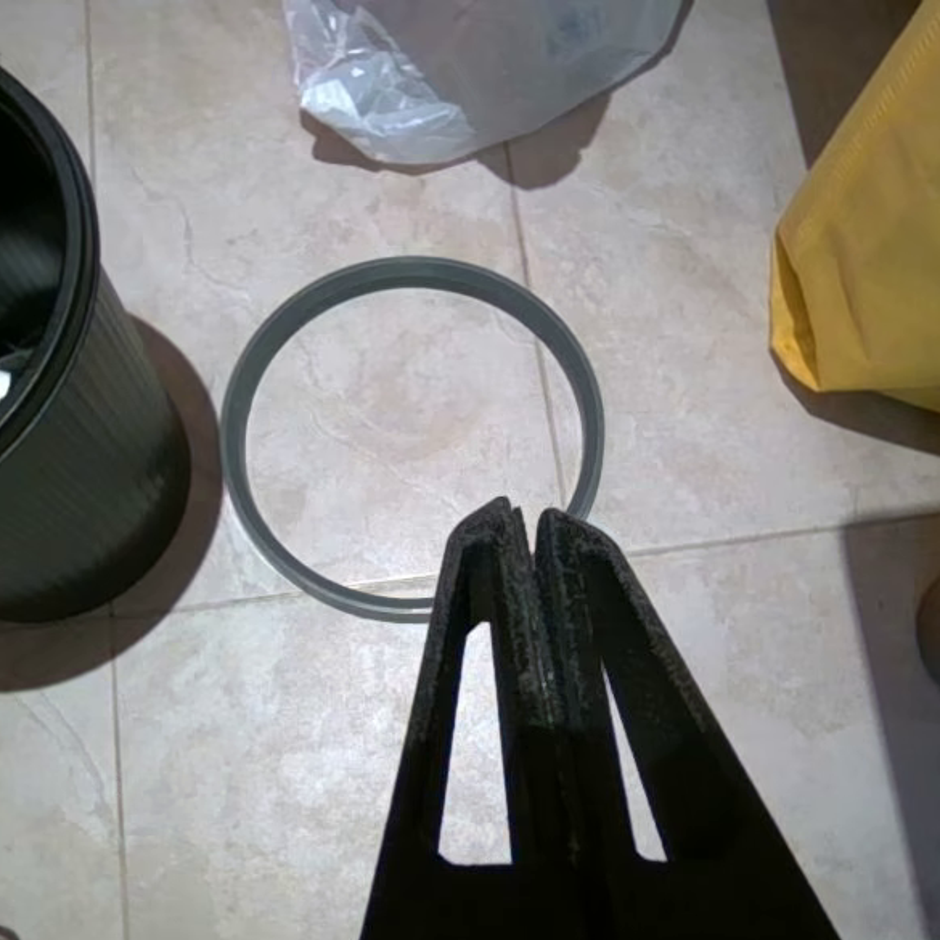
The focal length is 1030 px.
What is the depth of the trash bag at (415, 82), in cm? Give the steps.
Physical size ~ 23.2 cm
Opposite edges: (296, 82), (619, 82)
Apparent size = 619 - 296 = 323 px
Distance from the camera = focal length * physical size / apparent size = 1030 * 23.2 / 323 = 74.0 cm
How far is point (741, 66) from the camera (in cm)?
75.7
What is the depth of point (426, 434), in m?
0.698
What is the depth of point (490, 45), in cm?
69.7
